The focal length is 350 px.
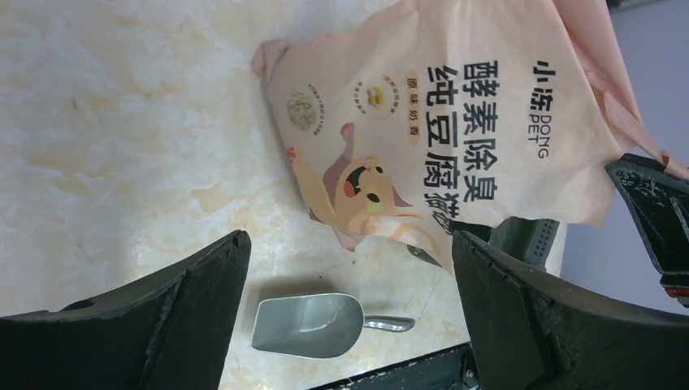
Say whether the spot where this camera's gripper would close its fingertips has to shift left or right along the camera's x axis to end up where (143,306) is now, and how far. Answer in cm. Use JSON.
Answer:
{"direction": "left", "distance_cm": 4.3}

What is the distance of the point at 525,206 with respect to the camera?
261 mm

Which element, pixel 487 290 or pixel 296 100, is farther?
pixel 296 100

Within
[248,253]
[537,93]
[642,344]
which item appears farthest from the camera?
[537,93]

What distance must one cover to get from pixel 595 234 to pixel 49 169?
98.7 cm

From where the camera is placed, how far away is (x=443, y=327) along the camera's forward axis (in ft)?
1.929

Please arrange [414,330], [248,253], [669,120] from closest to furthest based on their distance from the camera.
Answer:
1. [248,253]
2. [414,330]
3. [669,120]

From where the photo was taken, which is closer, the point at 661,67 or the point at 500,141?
the point at 500,141

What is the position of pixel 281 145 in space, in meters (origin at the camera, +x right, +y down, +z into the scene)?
(-0.076, -0.054, 0.386)

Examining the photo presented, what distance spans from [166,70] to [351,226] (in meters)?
0.224

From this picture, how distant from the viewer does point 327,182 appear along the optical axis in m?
0.342

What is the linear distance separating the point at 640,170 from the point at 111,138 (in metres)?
0.396

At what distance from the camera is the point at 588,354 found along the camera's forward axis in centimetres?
6.5

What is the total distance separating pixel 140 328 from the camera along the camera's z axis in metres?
0.071

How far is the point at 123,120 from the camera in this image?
304 mm

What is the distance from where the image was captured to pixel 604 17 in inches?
7.34

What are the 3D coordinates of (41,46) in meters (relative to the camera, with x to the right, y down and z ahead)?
(-0.239, -0.115, 0.269)

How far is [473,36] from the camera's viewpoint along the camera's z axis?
228 mm

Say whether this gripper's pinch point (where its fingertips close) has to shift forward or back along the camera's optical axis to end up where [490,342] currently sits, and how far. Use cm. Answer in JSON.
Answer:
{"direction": "back", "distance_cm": 3.9}

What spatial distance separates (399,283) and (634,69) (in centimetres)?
72.9

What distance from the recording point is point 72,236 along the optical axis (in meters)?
0.294

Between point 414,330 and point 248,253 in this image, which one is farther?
point 414,330

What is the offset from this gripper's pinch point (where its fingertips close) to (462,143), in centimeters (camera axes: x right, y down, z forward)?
(8.2, -5.7, 10.6)

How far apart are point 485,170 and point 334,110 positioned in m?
0.135

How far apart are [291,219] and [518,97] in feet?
0.877

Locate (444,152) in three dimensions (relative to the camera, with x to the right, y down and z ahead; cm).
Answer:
(7.1, -3.2, 26.2)

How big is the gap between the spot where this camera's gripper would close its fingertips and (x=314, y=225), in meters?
0.279
